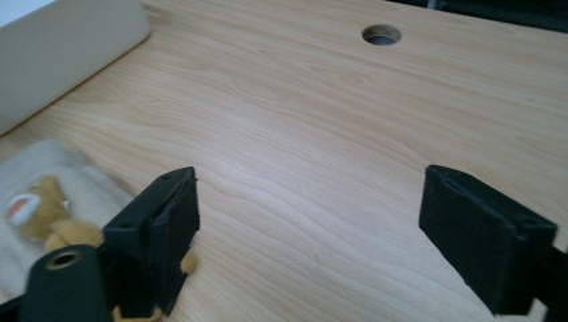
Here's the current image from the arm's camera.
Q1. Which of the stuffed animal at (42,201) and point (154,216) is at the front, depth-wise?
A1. point (154,216)

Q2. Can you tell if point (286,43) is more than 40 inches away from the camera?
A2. No

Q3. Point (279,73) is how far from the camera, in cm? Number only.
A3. 35.1

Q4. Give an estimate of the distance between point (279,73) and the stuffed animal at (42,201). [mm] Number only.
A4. 259

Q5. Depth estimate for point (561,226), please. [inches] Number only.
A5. 8.6

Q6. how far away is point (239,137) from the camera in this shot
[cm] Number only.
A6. 29.5

